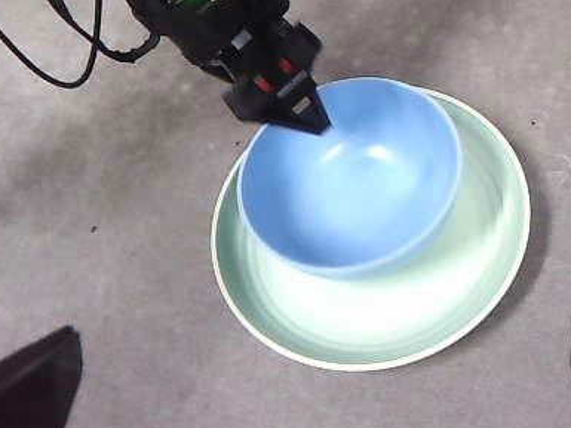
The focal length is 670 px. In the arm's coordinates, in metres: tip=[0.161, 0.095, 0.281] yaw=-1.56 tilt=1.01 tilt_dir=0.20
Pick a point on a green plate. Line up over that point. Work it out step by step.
Green plate: at (375, 322)
Where the gripper would land: below the image
Gap right in the image: about -0.045 m
Gap up in the image: about 0.118 m
Image right, in the arm's axes = (cos(yaw), sin(yaw)) = (cos(-1.56), sin(-1.56)) = (0.011, -1.000)
Image up, in the arm's axes = (-sin(yaw), cos(yaw)) = (1.000, 0.011)
Move = gap right * image right + gap up * image up = -0.045 * (0.011, -1.000) + 0.118 * (1.000, 0.011) = (0.118, 0.046) m
New position = tip + move = (0.161, 0.095) + (0.118, 0.046) = (0.279, 0.141) m
Distance to move = sqrt(0.118^2 + 0.046^2) = 0.127 m
Lined up before moving (within 0.02 m)? 0.127 >= 0.02, so no
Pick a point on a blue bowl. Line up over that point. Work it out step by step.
Blue bowl: at (346, 202)
Where the gripper would land: below the image
Gap right in the image: about -0.060 m
Gap up in the image: about 0.204 m
Image right, in the arm's axes = (cos(yaw), sin(yaw)) = (cos(-1.56), sin(-1.56)) = (0.011, -1.000)
Image up, in the arm's axes = (-sin(yaw), cos(yaw)) = (1.000, 0.011)
Move = gap right * image right + gap up * image up = -0.060 * (0.011, -1.000) + 0.204 * (1.000, 0.011) = (0.203, 0.062) m
New position = tip + move = (0.161, 0.095) + (0.203, 0.062) = (0.364, 0.157) m
Distance to move = sqrt(0.203^2 + 0.062^2) = 0.212 m
Lined up before moving (within 0.02 m)? 0.212 >= 0.02, so no
